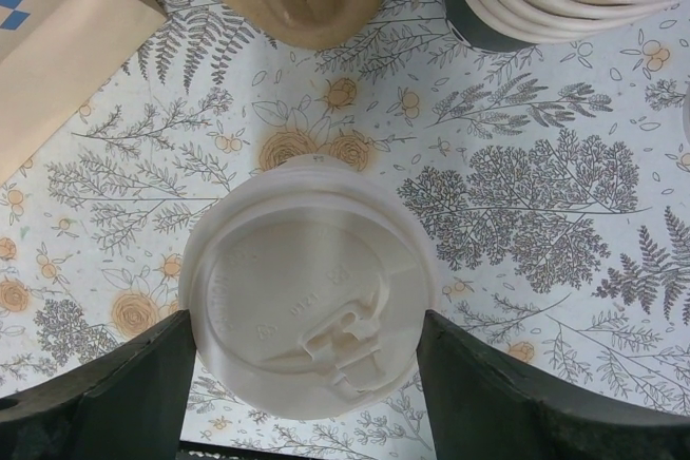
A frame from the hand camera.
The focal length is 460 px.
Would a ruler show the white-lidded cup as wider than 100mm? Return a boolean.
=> False
